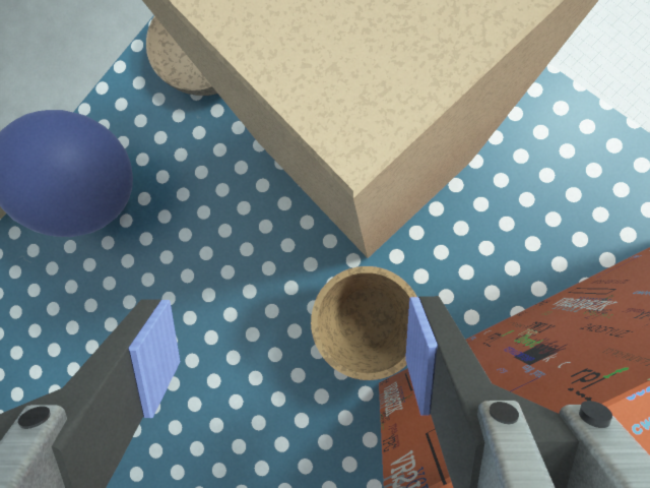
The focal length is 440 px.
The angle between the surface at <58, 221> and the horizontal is 62 degrees.
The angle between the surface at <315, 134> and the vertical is 90 degrees.
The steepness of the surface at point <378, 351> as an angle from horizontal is 77 degrees.
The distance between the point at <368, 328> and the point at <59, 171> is 6.7 in.
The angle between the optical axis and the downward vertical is 8 degrees.
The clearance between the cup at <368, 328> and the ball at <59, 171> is 4.7 in.
